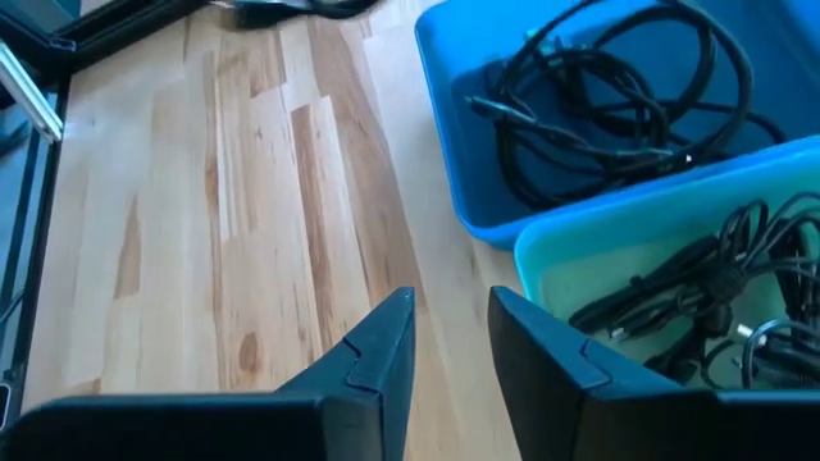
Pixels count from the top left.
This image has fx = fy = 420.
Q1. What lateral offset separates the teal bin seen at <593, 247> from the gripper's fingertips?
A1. 4.1 inches right

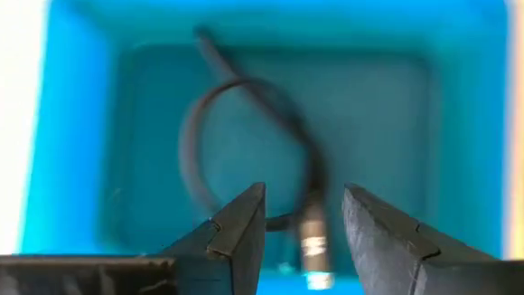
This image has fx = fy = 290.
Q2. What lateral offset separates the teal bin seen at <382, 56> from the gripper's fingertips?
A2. 2.5 inches right

